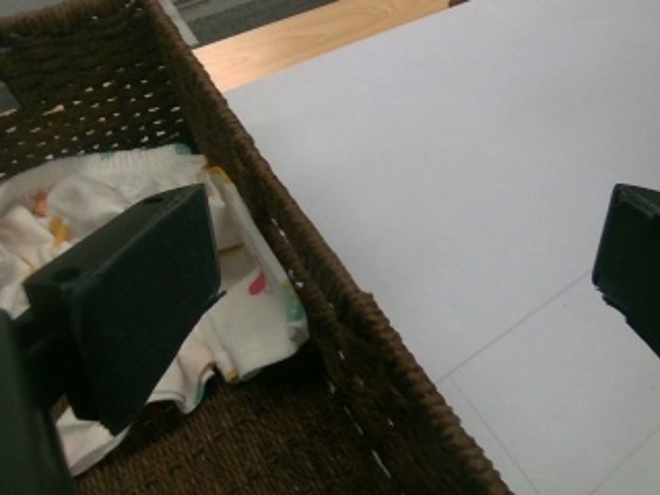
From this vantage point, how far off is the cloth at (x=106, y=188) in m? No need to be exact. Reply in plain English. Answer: The estimated depth of the cloth at (x=106, y=188) from the camera is 0.27 m.
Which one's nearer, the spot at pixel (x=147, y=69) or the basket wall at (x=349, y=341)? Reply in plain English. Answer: When the spot at pixel (x=147, y=69) and the basket wall at (x=349, y=341) are compared by distance to the camera, the closer is the basket wall at (x=349, y=341).
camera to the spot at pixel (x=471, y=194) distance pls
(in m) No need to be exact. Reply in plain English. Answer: The camera is separated from the spot at pixel (x=471, y=194) by 0.33 m.
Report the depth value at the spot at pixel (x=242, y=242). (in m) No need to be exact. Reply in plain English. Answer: The spot at pixel (x=242, y=242) has a depth from the camera of 0.28 m.
